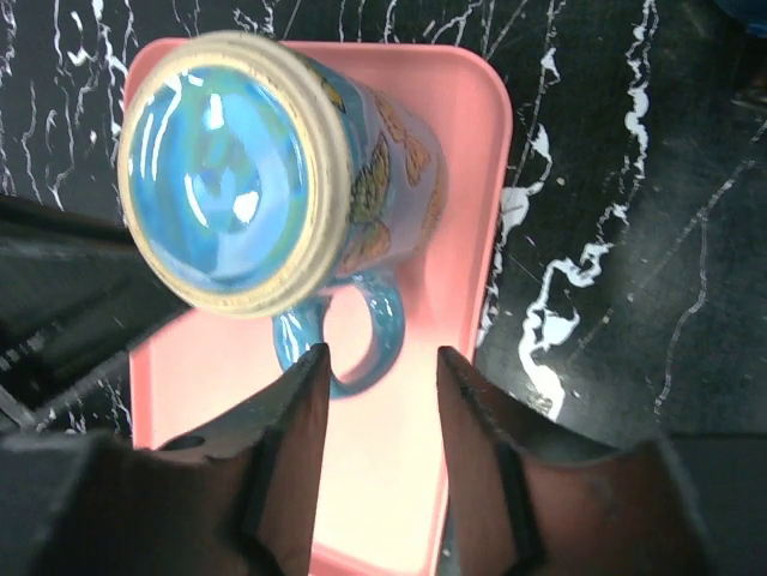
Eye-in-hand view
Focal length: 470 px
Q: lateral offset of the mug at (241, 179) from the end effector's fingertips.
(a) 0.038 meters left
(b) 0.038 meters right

a

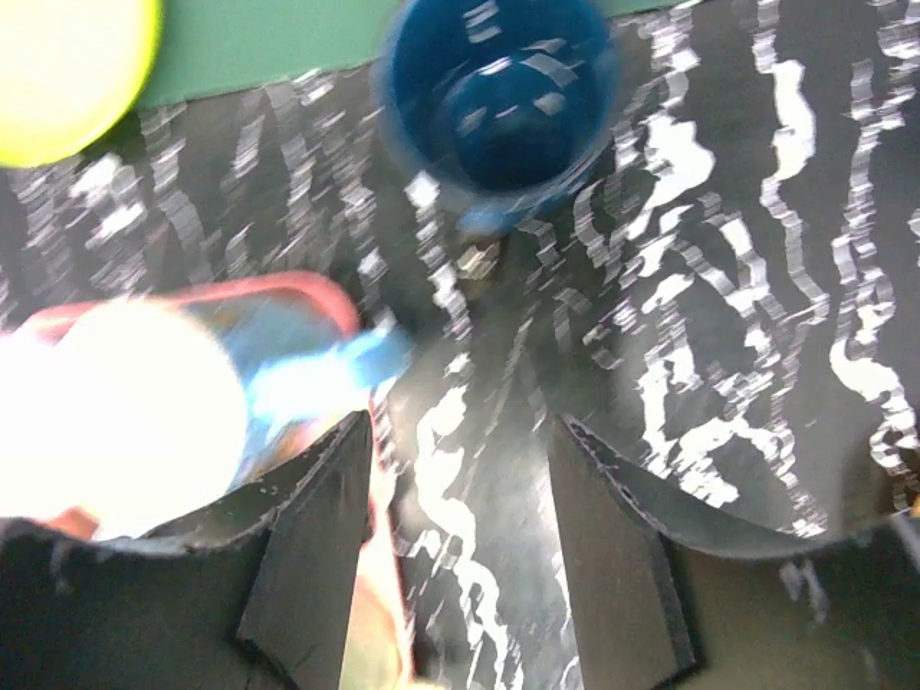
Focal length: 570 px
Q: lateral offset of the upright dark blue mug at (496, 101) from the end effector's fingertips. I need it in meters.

0.017 meters right

